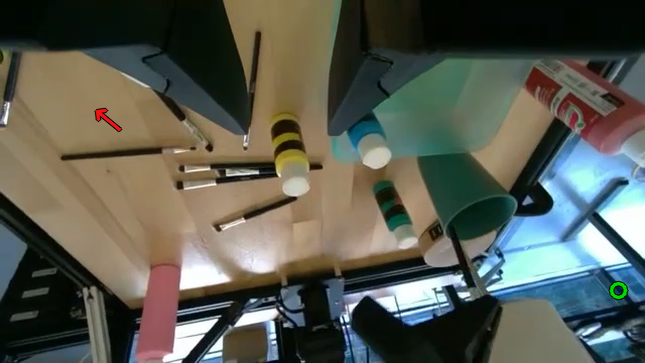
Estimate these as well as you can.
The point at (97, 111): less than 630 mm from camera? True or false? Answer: true
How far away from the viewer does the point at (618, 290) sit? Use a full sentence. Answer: In this image, the depth of the point at (618, 290) is roughly 3220 mm.
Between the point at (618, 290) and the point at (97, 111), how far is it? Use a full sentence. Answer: distance from the point at (97, 111) to the point at (618, 290) is roughly 4477 mm
